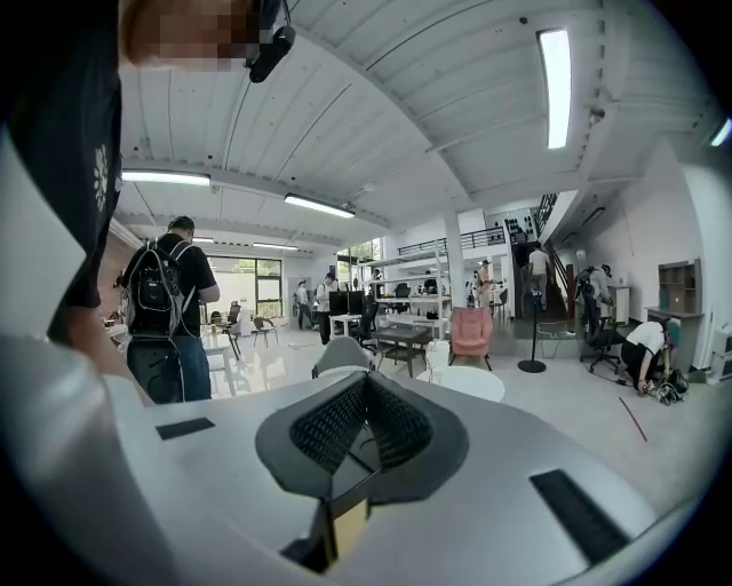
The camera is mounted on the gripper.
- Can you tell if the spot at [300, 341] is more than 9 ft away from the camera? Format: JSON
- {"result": true}
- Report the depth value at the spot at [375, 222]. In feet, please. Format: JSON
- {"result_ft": 12.5}
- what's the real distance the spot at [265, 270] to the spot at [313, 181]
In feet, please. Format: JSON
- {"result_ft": 11.9}
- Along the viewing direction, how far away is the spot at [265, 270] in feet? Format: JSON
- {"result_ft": 16.2}
